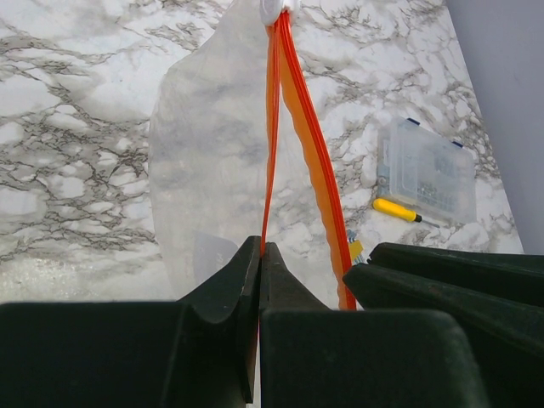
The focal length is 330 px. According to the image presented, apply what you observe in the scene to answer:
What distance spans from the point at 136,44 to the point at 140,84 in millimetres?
50

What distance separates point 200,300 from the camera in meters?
0.081

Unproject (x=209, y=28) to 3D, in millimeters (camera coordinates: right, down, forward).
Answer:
(-86, -237, 436)

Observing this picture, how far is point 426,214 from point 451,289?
498 mm

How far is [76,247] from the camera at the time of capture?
314 millimetres

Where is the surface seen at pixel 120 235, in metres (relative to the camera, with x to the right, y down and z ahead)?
(-0.156, 0.027, 0.336)

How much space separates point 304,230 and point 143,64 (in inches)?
11.15

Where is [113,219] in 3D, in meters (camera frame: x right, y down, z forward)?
(-0.163, 0.012, 0.335)

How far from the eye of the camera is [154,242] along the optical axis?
35.0 cm

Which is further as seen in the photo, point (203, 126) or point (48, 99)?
point (203, 126)

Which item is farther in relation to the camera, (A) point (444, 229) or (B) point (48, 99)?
(A) point (444, 229)

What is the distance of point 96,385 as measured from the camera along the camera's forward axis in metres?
0.029

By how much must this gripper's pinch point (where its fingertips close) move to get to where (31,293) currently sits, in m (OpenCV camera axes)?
(-0.209, 0.057, 0.142)

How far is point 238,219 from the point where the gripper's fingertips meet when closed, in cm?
24.9

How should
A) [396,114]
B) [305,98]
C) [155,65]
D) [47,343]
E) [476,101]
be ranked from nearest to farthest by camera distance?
[47,343] → [305,98] → [155,65] → [396,114] → [476,101]

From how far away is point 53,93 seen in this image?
331 millimetres

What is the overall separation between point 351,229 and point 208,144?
0.237 meters

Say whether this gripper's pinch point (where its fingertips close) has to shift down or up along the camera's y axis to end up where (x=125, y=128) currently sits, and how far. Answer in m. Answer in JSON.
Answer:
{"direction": "up", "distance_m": 0.105}

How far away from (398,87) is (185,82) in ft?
1.329

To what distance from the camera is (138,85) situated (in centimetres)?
37.5

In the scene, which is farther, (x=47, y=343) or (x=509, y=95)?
(x=509, y=95)

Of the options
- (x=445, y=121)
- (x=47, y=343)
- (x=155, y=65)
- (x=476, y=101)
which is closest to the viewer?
(x=47, y=343)

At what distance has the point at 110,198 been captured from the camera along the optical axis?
33.8 cm

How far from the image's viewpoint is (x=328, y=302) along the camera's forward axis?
444 mm

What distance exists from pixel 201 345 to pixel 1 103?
378 millimetres

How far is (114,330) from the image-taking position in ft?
0.105

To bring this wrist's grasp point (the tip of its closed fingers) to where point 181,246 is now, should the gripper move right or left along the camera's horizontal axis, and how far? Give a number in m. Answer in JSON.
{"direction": "left", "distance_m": 0.095}
